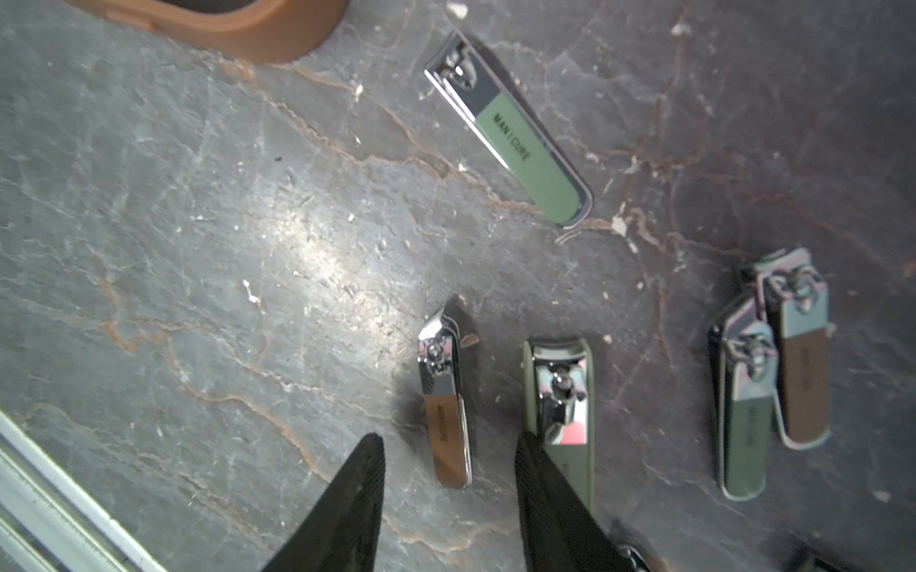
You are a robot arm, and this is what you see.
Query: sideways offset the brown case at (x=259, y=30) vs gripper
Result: I'd say 48 mm to the left.
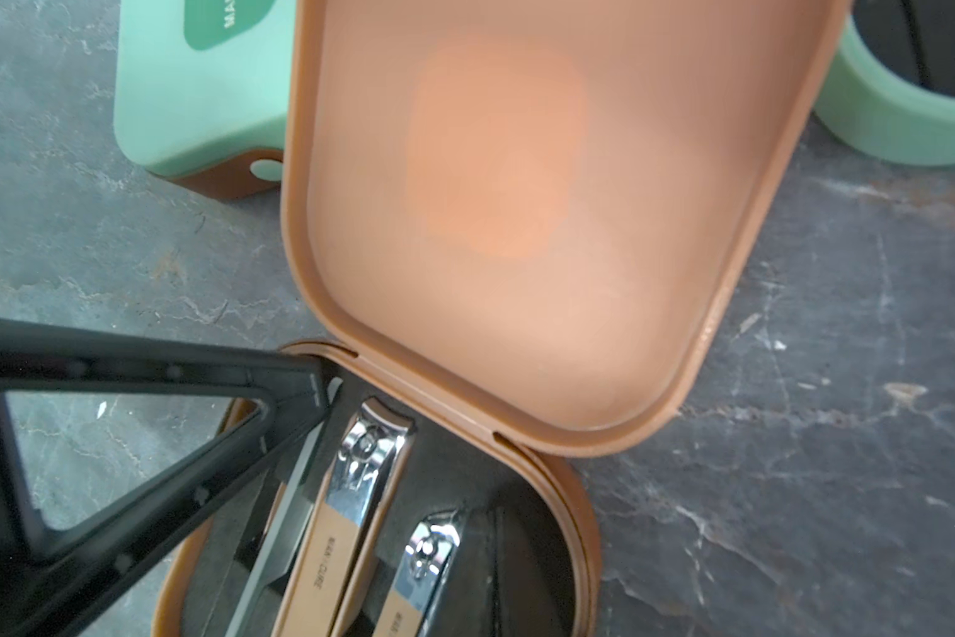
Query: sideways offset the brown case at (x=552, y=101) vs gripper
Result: I'd say 11 mm to the right.
